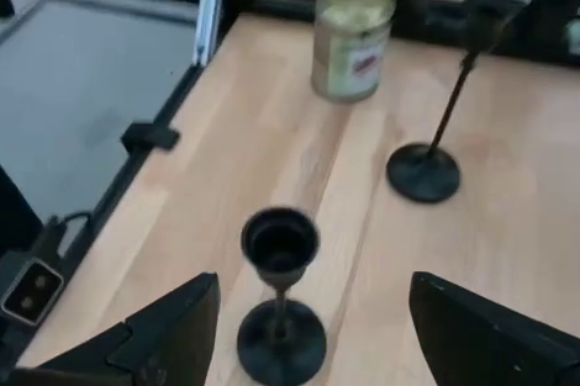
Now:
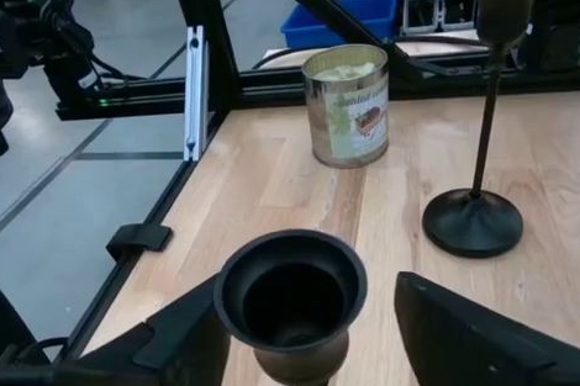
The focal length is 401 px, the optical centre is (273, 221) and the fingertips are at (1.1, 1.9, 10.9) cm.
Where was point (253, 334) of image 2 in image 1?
[256, 261]
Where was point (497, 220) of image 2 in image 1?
[441, 176]
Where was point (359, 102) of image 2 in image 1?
[360, 51]
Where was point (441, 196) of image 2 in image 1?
[406, 148]
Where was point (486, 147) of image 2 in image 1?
[450, 113]
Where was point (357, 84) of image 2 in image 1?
[361, 33]
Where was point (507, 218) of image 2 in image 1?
[449, 176]
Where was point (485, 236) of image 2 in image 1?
[429, 187]
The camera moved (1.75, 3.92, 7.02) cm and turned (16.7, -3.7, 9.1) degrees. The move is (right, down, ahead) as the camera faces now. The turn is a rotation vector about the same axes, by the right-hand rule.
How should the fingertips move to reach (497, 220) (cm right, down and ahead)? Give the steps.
Same point in image 1: (441, 176)
Lens distortion: small
Corrected for the turn = (441, 176) rotated by (-16.7, 3.7, -9.1) degrees = (472, 265)
Parallax in y = 265 - 220 = 45 px
Pixels from centre = 265 - 221 = 44 px
Depth = (focal length * move down - pixels from centre * move ahead) / parallax = (401 * 3.92 - 44 * 7.02) / 45 = (1571.92 - 308.88) / 45 = 1263.04 / 45 = 28.1 cm
Right of the camera ~ 15.9 cm
Down from the camera ~ -0.1 cm
From the fingertips = (right, down, depth) - fingertips = (15.9, -0.1, 28.1) - (1.1, 1.9, 10.9) = (14.8, -2.0, 17.2) cm
Would the fingertips close on that exact spot? no
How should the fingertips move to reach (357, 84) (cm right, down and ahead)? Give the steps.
Same point in image 1: (361, 33)
Lens distortion: small
Corrected for the turn = (361, 33) rotated by (-16.7, 3.7, -9.1) degrees = (360, 147)
Parallax in y = 147 - 84 = 63 px
Pixels from centre = 147 - 221 = -74 px
Depth = (focal length * move down - pixels from centre * move ahead) / parallax = (401 * 3.92 - (-74) * 7.02) / 63 = (1571.92 - (-519.48)) / 63 = 2091.4 / 63 = 33.2 cm
Right of the camera = (x - centre x) * depth / focal length = (357 - 273) * 33.2 / 401 = 7.0 cm
Down from the camera = (y - centre y) * depth / focal length = (84 - 221) * 33.2 / 401 = -11.3 cm
From the fingertips = (right, down, depth) - fingertips = (7.0, -11.3, 33.2) - (1.1, 1.9, 10.9) = (5.9, -13.2, 22.3) cm
Would the fingertips close on that exact spot? no
